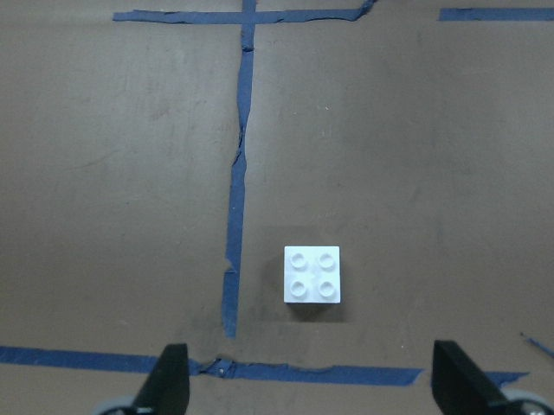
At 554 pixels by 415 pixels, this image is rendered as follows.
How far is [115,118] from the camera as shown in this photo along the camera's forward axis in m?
0.28

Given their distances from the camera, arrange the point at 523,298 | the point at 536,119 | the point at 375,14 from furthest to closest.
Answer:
1. the point at 375,14
2. the point at 536,119
3. the point at 523,298

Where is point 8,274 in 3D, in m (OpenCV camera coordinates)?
(-0.176, 0.044, 0.261)

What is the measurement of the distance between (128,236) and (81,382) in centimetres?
9.2

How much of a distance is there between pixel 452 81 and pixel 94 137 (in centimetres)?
24.6

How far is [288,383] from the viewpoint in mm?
234

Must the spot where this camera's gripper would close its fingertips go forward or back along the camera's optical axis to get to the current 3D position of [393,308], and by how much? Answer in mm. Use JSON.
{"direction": "forward", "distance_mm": 79}

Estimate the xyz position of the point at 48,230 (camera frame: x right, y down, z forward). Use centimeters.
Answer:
(-15.2, 1.5, 26.6)

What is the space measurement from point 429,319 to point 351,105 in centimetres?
14.4

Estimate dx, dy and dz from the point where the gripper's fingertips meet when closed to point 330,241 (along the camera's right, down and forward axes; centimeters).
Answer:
(2.0, -3.6, 9.1)

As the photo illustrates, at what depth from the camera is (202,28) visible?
0.958 ft

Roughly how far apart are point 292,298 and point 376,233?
0.07m

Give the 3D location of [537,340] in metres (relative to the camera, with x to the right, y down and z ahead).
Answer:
(0.148, 0.076, 0.230)

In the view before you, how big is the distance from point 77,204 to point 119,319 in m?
0.08

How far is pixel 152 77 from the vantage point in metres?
0.29

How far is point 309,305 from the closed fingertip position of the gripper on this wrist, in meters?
0.08

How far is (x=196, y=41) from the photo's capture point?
0.29m

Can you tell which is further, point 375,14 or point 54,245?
point 375,14

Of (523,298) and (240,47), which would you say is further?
(240,47)

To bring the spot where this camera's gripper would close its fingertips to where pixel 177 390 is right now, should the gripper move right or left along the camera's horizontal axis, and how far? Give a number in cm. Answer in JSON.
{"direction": "left", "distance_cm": 4.5}

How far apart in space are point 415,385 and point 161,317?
15.5 cm

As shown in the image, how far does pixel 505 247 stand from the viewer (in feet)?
0.80

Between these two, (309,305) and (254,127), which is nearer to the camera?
(309,305)

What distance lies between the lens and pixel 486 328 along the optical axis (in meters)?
0.23

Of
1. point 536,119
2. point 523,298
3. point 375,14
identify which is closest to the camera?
point 523,298

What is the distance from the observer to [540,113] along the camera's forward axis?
26.0cm

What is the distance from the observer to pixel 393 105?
26.8 cm
